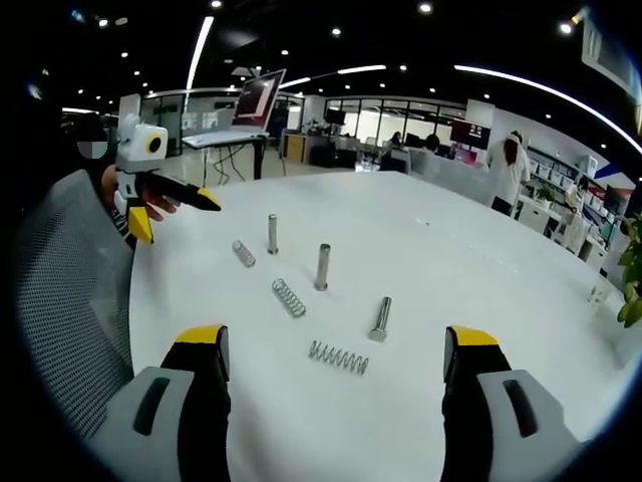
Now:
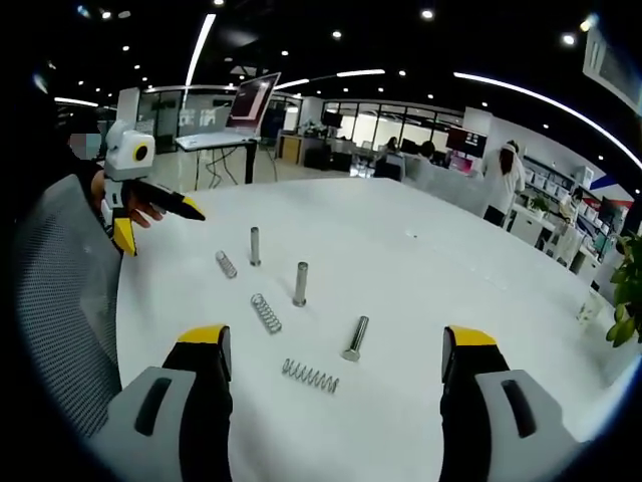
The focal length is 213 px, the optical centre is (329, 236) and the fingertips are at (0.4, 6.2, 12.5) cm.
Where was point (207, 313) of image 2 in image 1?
[224, 304]
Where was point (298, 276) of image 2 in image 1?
[320, 260]
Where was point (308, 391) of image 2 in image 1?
[335, 373]
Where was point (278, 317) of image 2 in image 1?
[301, 301]
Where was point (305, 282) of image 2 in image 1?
[326, 266]
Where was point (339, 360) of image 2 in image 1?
[365, 341]
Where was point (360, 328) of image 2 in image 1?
[383, 308]
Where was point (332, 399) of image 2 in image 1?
[360, 380]
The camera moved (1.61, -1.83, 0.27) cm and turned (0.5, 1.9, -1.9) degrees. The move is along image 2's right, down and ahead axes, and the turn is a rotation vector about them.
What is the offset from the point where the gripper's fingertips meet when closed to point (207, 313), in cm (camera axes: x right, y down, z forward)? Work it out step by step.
Same point in image 1: (224, 304)
Lens distortion: too large to triangulate
Estimated depth: about 20.5 cm
Right of the camera: about -14.2 cm
Down from the camera: about 9.0 cm
Offset = (right, down, depth) - fingertips = (-14.2, 9.0, 20.5) - (0.4, 6.2, 12.5) = (-14.6, 2.8, 8.0) cm
Would closing now pinch that exact spot? no
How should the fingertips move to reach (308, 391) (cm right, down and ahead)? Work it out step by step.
Same point in image 1: (335, 373)
Lens distortion: too large to triangulate
Estimated depth: about 15.3 cm
Right of the camera: about -1.9 cm
Down from the camera: about 13.9 cm
Offset = (right, down, depth) - fingertips = (-1.9, 13.9, 15.3) - (0.4, 6.2, 12.5) = (-2.3, 7.7, 2.8) cm
Would closing now pinch that exact spot? no
